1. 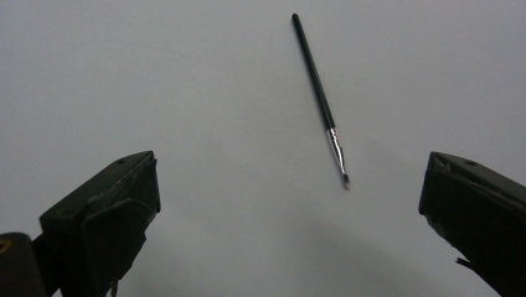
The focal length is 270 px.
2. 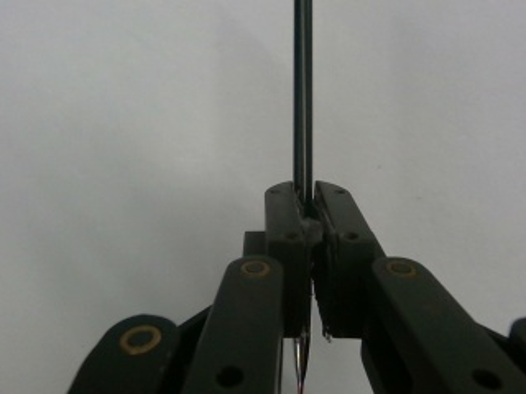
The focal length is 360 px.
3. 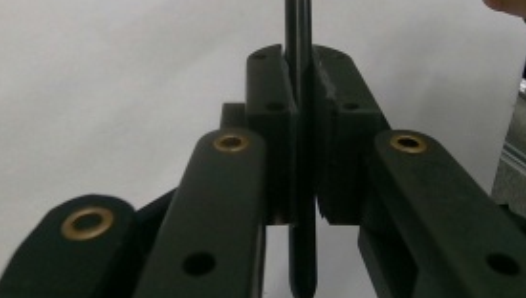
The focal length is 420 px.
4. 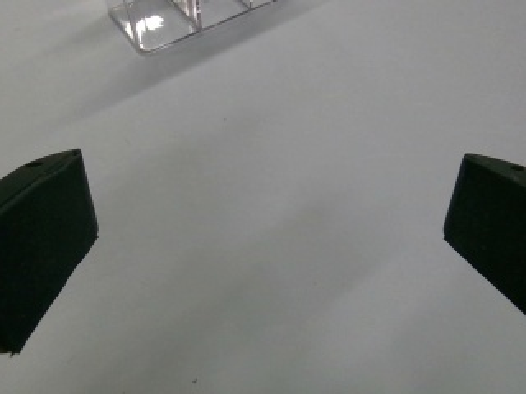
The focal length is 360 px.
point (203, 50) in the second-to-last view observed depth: 9.7 inches
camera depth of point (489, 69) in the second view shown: 6.6 inches
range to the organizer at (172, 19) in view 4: 9.6 inches
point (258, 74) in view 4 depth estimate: 8.8 inches
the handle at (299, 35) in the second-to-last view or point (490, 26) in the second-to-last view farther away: point (490, 26) in the second-to-last view
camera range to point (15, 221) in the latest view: 2.4 inches
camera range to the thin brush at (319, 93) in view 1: 7.3 inches
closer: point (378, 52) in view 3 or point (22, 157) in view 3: point (22, 157) in view 3
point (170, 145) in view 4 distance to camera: 7.7 inches
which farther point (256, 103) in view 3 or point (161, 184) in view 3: point (161, 184) in view 3
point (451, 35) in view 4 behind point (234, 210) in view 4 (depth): 2.9 inches
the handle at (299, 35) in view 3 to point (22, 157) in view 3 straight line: 5.5 inches
